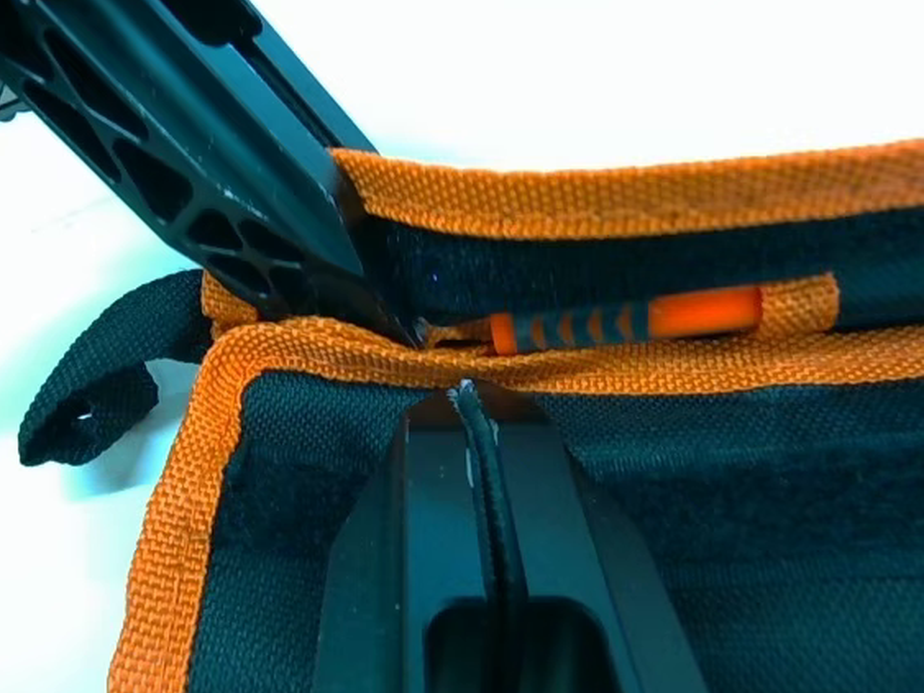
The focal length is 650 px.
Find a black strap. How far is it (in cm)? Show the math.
Location: (97, 391)
Edge pixels: (80, 336), (151, 407)
Size in the image = √((151 - 80)² + (407 - 336)²) = 100 px
Real size ≈ 1.7 cm
Depth = focal length · real size / size in the image = 650 · 1.7 / 100 = 11.1 cm
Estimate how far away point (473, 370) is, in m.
0.107
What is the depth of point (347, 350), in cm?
10.4
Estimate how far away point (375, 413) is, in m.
0.104
